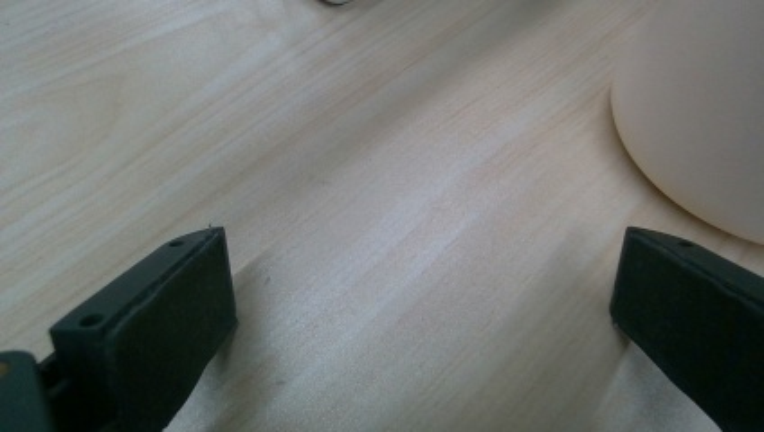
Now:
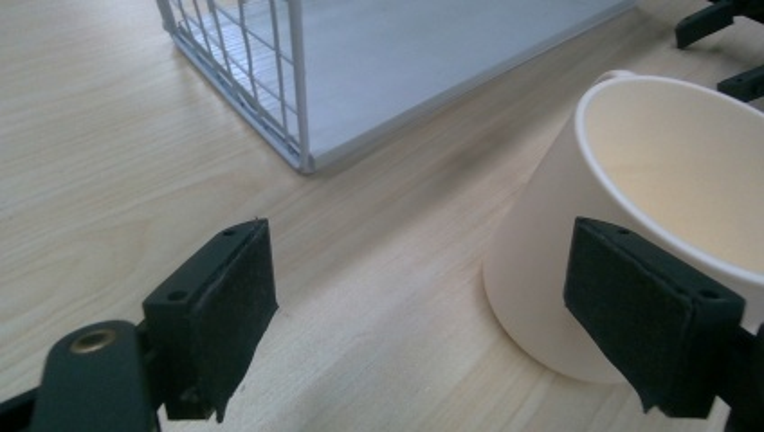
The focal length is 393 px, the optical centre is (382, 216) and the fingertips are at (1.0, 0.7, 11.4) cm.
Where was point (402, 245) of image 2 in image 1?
[481, 85]
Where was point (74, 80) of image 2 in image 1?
out of view
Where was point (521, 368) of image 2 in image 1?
[691, 232]
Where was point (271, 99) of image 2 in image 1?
out of view
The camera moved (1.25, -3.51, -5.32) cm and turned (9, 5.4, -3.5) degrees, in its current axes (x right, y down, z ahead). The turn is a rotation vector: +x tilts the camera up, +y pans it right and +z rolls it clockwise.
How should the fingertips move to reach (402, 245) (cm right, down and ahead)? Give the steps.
In image 1: (481, 85)
Lens distortion: small
Corrected for the turn = (481, 85) rotated by (-9, -5.4, 3.5) degrees = (445, 157)
Parallax in y = 157 - 245 = -88 px
Pixels from centre = 157 - 216 = -59 px
Depth = (focal length * move down - pixels from centre * move ahead) / parallax = (393 * (-3.51) - (-59) * (-5.32)) / (-88) = (-1379.43 - 313.88) / (-88) = -1693.31 / (-88) = 19.2 cm
Right of the camera = (x - centre x) * depth / focal length = (402 - 382) * 19.2 / 393 = 1.0 cm
Down from the camera = (y - centre y) * depth / focal length = (245 - 216) * 19.2 / 393 = 1.4 cm
Offset = (right, down, depth) - fingertips = (1.0, 1.4, 19.2) - (1.0, 0.7, 11.4) = (0.0, 0.7, 7.8) cm
Would closing now pinch that exact spot? no
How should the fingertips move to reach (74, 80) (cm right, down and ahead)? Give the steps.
In image 1: out of view, so can't triangulate
Depth by eye ≈ 23.2 cm
Right of the camera ≈ -18.4 cm
Down from the camera ≈ -8.2 cm
Offset = (right, down, depth) - fingertips = (-18.4, -8.2, 23.2) - (1.0, 0.7, 11.4) = (-19.4, -8.9, 11.8) cm
Would closing now pinch that exact spot? no
